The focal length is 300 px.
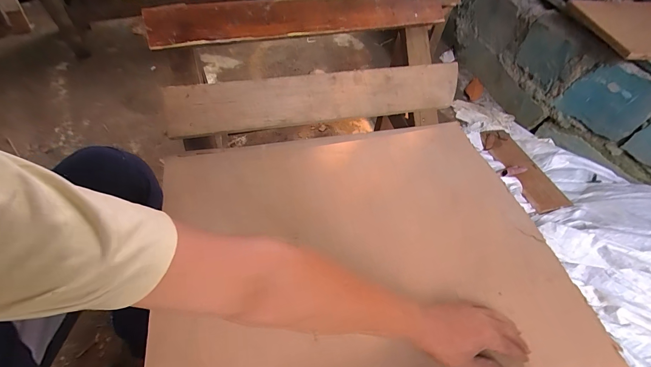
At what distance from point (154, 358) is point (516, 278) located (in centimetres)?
53.3

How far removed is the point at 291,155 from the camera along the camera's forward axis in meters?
0.597

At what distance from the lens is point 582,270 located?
79.8 cm

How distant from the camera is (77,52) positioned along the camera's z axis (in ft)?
4.147

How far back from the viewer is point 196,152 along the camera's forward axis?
1.962 feet

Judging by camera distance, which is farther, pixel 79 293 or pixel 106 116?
pixel 106 116

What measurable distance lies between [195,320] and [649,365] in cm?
95.9

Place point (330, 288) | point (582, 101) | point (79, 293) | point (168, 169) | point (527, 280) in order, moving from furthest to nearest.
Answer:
point (582, 101)
point (168, 169)
point (527, 280)
point (330, 288)
point (79, 293)

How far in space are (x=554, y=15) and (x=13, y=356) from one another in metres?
1.567

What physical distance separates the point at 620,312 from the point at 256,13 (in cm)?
108.2

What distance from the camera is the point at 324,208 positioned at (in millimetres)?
580

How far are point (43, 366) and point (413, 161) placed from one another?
617mm

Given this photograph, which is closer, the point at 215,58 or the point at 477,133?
the point at 477,133

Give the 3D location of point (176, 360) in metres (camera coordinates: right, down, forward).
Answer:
(-0.188, 0.223, 0.380)

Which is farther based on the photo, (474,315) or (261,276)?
(474,315)

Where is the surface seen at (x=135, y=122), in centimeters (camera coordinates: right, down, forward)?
(-72.4, -23.3, 115.1)

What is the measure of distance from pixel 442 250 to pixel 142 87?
130.6cm

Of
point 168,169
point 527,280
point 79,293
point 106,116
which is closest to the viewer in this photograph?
point 79,293

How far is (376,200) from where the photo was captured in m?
0.574

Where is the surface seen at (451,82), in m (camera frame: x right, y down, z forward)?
(0.289, -0.232, 0.695)

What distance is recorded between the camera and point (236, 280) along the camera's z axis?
24.2 centimetres

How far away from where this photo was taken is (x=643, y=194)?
84.7 centimetres

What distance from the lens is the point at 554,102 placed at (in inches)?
42.51
